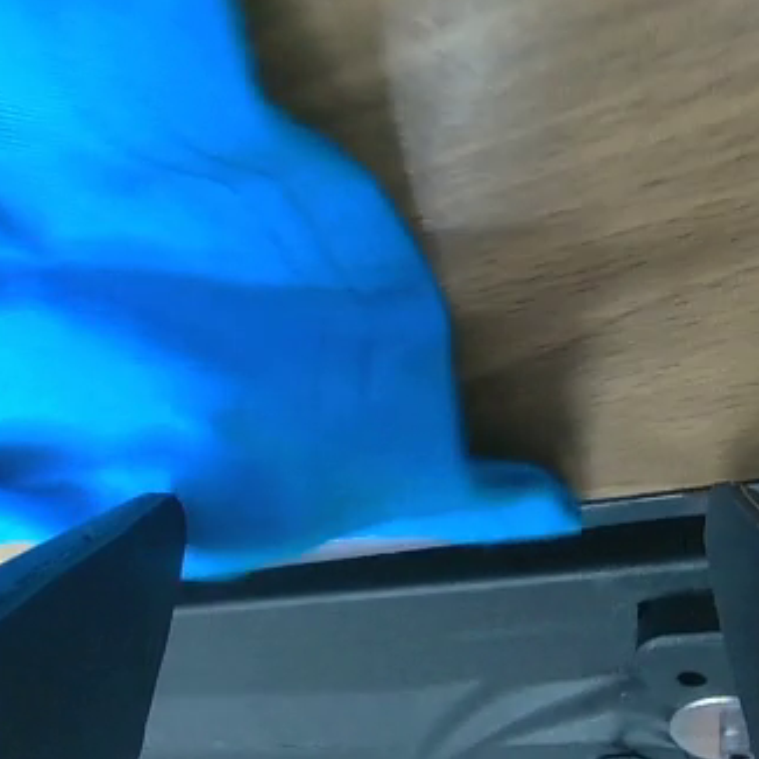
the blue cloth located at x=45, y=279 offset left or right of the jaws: Left: 6.3 cm
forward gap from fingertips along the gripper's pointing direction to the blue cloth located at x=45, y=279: 2.7 cm
